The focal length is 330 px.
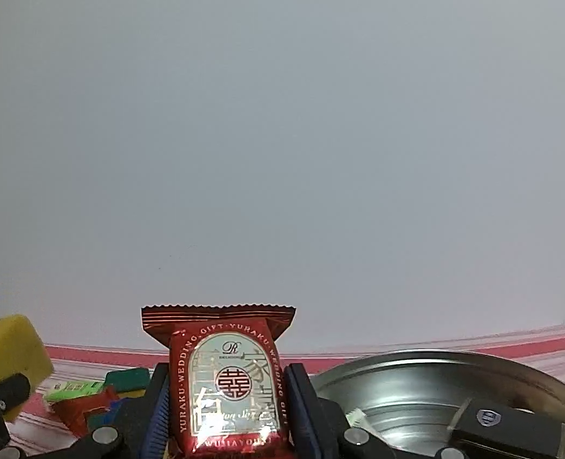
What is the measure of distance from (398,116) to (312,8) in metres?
0.217

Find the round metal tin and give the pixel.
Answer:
[558, 400]

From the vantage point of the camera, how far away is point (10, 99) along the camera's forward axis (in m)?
0.448

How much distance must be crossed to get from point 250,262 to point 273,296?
0.060 metres

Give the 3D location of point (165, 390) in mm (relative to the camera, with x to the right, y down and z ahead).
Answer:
(-37, 51, 93)

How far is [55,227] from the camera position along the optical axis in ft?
1.549

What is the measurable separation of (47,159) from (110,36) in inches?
9.49

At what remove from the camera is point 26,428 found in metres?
0.223

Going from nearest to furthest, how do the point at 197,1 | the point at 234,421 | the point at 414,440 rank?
the point at 234,421, the point at 414,440, the point at 197,1

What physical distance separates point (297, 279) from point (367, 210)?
0.463 feet

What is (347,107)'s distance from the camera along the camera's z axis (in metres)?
0.462

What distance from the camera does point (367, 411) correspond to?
0.851 ft

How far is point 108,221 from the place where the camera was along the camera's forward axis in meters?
0.472

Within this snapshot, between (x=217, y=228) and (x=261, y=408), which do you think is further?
(x=217, y=228)

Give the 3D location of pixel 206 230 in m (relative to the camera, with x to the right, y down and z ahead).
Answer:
(-0.108, 0.000, 0.472)

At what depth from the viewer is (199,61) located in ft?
1.495

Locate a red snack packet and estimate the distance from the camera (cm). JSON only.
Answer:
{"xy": [232, 400], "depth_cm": 9.4}

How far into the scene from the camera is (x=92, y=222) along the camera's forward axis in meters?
0.472

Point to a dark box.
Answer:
[504, 435]
